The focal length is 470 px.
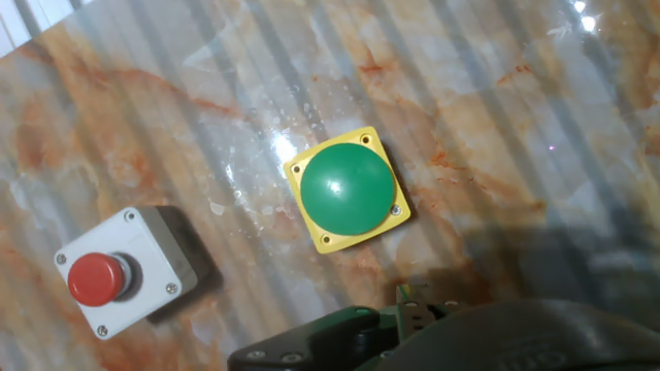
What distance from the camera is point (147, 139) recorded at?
0.398m

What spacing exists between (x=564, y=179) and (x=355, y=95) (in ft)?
0.599

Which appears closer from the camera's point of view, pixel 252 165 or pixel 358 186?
pixel 358 186

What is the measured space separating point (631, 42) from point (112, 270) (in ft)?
1.383

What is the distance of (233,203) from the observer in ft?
1.290

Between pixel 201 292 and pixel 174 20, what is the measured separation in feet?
0.760

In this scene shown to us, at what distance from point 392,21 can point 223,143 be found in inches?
6.85

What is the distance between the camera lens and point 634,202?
37.3cm

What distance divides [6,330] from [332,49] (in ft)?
1.212

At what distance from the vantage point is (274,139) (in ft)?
1.286

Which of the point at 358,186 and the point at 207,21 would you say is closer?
the point at 358,186

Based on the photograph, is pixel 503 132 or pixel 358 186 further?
pixel 503 132

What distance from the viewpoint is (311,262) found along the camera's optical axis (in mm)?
389

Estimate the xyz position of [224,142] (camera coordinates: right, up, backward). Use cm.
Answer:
(-9.5, 3.8, -39.4)

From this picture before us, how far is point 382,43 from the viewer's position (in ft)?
1.268

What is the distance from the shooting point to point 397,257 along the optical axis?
38.5cm

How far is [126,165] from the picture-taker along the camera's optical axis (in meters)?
0.399

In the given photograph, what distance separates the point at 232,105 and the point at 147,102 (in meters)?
0.073

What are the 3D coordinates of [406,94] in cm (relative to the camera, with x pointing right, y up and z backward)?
(5.8, 7.7, -38.5)

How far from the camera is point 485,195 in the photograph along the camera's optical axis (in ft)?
1.250

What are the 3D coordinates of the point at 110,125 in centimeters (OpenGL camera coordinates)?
(-19.3, 5.3, -40.0)
